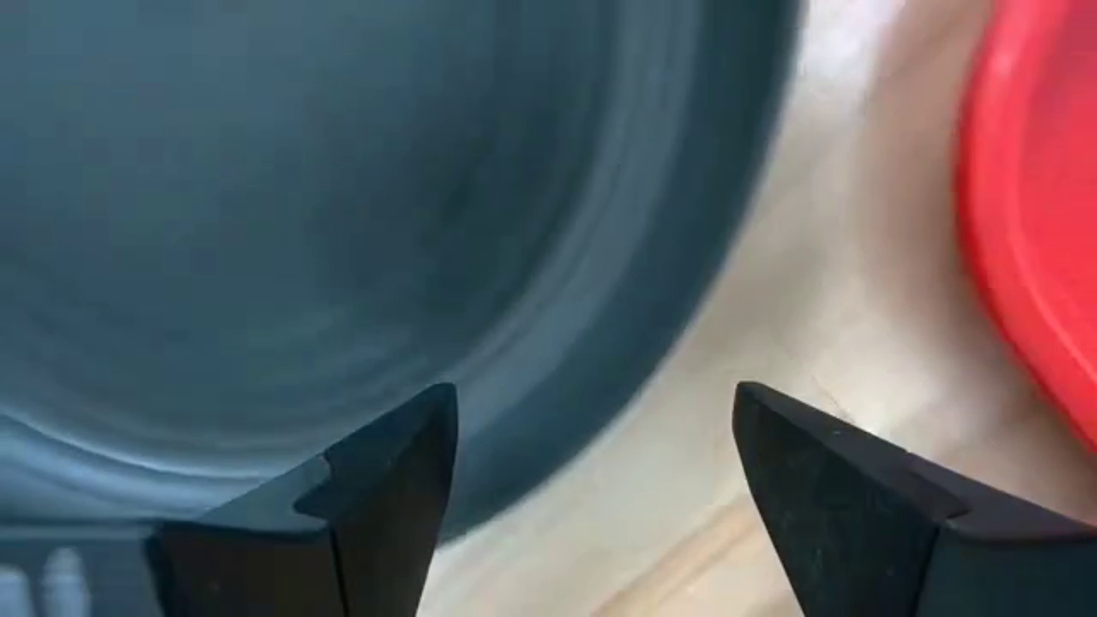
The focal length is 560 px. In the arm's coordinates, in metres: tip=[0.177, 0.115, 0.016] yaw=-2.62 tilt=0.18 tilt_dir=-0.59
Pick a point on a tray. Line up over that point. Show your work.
Tray: pixel (672, 257)
Where the gripper would land: (602, 362)
Error right in the image ≈ 0.016 m
Error up in the image ≈ 0.026 m
Image right, in the arm's axes = (cos(yaw), sin(yaw)) = (cos(-2.62), sin(-2.62)) = (-0.867, -0.498)
Image up, in the arm's axes = (-sin(yaw), cos(yaw)) = (0.498, -0.867)
Move = error right × image right + error up × image up = 0.016 × (-0.867, -0.498) + 0.026 × (0.498, -0.867) = (-0.001, -0.031) m
Goal = tip + move = (0.177, 0.115) + (-0.001, -0.031) = (0.176, 0.084) m
Length of the move = √((-0.001)² + (-0.031)²) = 0.031 m
Lined up already (within 0.02 m)? 0.031 ≥ 0.02, so no
